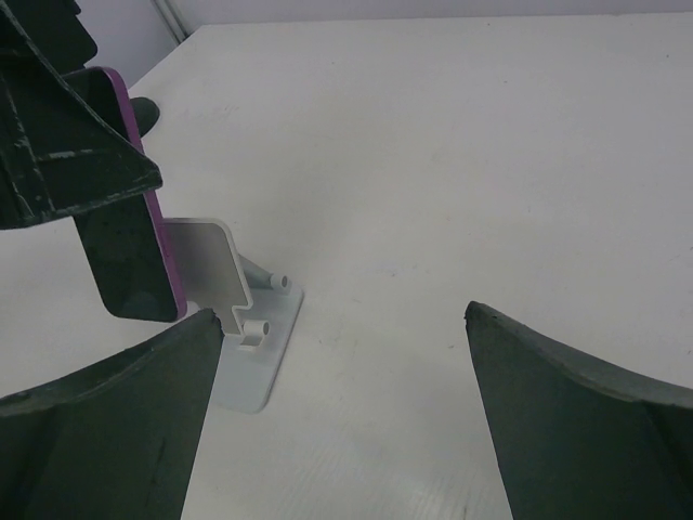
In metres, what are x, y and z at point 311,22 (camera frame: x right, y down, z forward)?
(-0.059, -0.395, 0.680)

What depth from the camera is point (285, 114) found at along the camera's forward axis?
1.747ft

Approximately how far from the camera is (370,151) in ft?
1.458

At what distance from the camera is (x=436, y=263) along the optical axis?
1.113 ft

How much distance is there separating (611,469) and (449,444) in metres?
0.206

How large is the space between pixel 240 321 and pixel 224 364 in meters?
0.061

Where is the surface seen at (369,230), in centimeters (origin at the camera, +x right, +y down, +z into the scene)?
(2.0, -3.2, 38.0)

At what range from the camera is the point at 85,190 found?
0.177m

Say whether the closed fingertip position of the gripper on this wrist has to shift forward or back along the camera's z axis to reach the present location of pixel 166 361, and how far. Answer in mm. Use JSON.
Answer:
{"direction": "back", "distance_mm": 45}

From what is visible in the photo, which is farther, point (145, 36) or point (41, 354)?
point (145, 36)

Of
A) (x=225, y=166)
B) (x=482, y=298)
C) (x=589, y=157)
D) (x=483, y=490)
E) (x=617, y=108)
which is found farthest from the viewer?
(x=225, y=166)

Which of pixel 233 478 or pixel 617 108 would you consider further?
pixel 617 108

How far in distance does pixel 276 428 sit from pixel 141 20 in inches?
31.62

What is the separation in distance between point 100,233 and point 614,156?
396 mm

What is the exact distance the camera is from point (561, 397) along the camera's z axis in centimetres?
8.4

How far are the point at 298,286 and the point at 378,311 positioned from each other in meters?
0.077

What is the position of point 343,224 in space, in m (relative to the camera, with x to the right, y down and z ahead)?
(-0.004, -0.038, 0.392)

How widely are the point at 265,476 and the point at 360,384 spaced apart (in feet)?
0.283

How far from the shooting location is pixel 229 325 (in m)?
0.297

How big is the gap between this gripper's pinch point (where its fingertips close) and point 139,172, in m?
0.139

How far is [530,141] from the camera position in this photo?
391 millimetres

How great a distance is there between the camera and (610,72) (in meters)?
0.419

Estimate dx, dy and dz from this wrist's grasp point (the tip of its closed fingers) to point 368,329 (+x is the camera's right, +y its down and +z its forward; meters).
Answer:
(0.017, 0.031, 0.172)

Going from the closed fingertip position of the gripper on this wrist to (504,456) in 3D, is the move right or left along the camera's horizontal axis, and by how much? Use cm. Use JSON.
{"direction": "right", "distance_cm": 4.5}

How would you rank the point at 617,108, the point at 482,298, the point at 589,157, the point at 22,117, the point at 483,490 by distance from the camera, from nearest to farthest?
the point at 22,117
the point at 483,490
the point at 482,298
the point at 589,157
the point at 617,108

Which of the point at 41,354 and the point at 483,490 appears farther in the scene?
the point at 41,354

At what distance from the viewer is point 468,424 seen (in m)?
0.263
